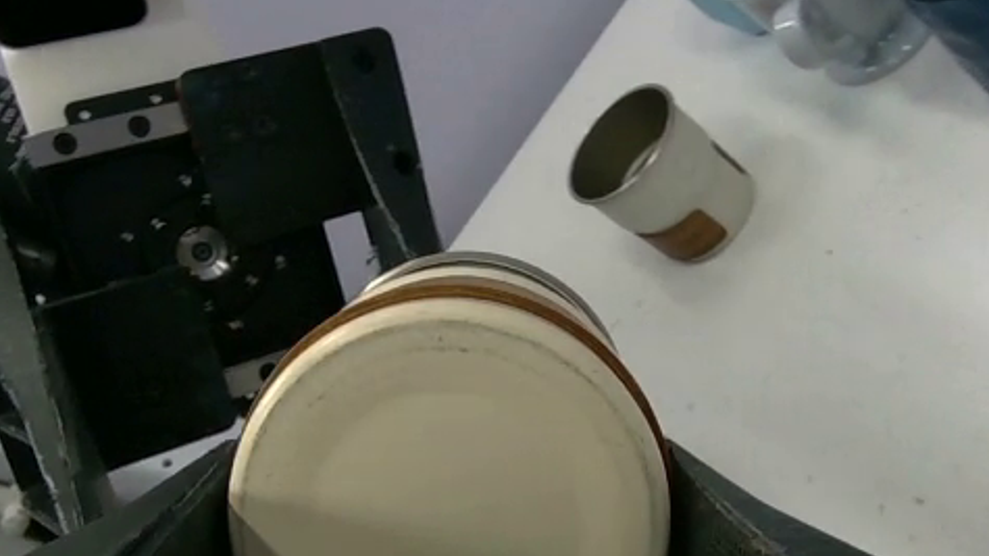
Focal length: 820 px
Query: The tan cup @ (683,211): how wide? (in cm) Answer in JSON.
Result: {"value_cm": 7}
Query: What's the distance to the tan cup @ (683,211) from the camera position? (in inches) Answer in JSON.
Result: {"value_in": 18}
